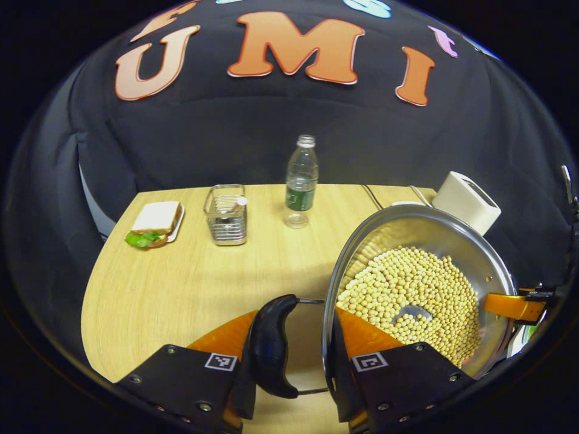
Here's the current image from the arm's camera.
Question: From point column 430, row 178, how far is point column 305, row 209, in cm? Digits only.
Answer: 60.5

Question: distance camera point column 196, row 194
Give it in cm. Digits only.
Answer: 47.4

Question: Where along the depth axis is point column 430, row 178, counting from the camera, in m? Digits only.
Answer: 0.603

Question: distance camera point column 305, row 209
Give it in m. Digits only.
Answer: 0.361

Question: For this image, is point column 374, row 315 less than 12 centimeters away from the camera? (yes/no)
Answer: no

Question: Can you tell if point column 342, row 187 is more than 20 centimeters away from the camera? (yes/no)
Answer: yes

